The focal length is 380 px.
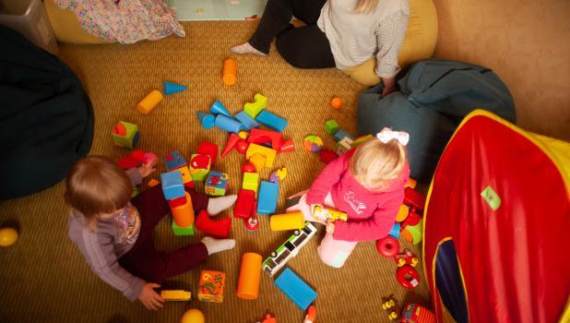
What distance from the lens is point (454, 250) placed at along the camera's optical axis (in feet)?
3.44

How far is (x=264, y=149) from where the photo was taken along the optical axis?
1358 millimetres

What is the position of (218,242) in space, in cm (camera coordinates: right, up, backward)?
(-20, -25, -116)

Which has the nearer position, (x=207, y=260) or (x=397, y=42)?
(x=207, y=260)

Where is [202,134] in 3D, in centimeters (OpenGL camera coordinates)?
(-31, 10, -144)

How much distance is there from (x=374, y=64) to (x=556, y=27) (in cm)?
61

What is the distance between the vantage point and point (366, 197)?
103 cm

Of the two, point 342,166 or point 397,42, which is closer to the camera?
point 342,166

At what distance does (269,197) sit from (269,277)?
0.86 ft

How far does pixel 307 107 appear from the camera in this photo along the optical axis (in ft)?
5.19

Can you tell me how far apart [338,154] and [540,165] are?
0.72m

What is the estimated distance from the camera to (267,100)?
158 centimetres

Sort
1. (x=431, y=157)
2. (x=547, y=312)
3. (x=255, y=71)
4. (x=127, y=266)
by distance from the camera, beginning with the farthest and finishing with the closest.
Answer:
1. (x=255, y=71)
2. (x=431, y=157)
3. (x=127, y=266)
4. (x=547, y=312)

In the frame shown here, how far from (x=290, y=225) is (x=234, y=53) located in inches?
35.8

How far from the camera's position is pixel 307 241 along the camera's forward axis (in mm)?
1203

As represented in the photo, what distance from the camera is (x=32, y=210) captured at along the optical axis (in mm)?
1198

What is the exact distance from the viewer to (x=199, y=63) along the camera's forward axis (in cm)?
167

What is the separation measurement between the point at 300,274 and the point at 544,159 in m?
0.72

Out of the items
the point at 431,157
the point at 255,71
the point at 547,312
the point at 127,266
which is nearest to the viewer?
the point at 547,312

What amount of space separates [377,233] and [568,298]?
1.52 ft

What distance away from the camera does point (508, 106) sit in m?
1.23

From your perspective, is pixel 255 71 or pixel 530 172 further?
pixel 255 71

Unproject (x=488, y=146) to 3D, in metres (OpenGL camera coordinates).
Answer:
(0.50, 0.04, -0.93)
